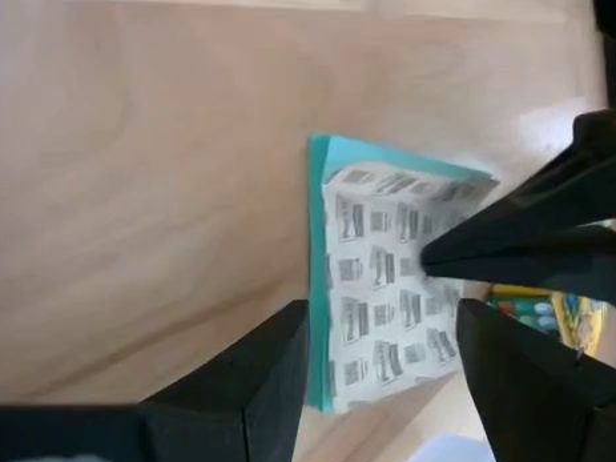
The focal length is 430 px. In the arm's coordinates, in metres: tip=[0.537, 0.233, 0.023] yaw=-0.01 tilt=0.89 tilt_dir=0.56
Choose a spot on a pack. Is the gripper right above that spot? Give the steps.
Pack: pixel (373, 288)
Going straight down, the gripper lands at: (318, 309)
Offset right in the image ≈ 0.024 m
Offset up in the image ≈ 0.005 m
Image right, in the arm's axes = (cos(yaw), sin(yaw)) = (cos(-0.01), sin(-0.01)) = (1.000, -0.010)
Image up, in the arm's axes = (-sin(yaw), cos(yaw)) = (0.010, 1.000)
Move = offset right * image right + offset up * image up = 0.024 * (1.000, -0.010) + 0.005 * (0.010, 1.000) = (0.024, 0.005) m
Target = tip + move = (0.537, 0.233) + (0.024, 0.005) = (0.561, 0.238) m
Distance to move = sqrt(0.024^2 + 0.005^2) = 0.025 m
Lined up (within 0.02 m)? 0.025 >= 0.02, so no
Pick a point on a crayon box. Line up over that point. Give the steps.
Crayon box: pixel (546, 317)
Going straight down, the gripper lands at: (318, 309)
Offset right in the image ≈ 0.113 m
Offset up in the image ≈ -0.009 m
Image right, in the arm's axes = (cos(yaw), sin(yaw)) = (cos(-0.01), sin(-0.01)) = (1.000, -0.010)
Image up, in the arm's axes = (-sin(yaw), cos(yaw)) = (0.010, 1.000)
Move = offset right * image right + offset up * image up = 0.113 * (1.000, -0.010) + (-0.009) * (0.010, 1.000) = (0.113, -0.010) m
Target = tip + move = (0.537, 0.233) + (0.113, -0.010) = (0.650, 0.223) m
Distance to move = sqrt(0.113^2 + (-0.010)^2) = 0.113 m
Already lined up (within 0.02 m)? 0.113 >= 0.02, so no
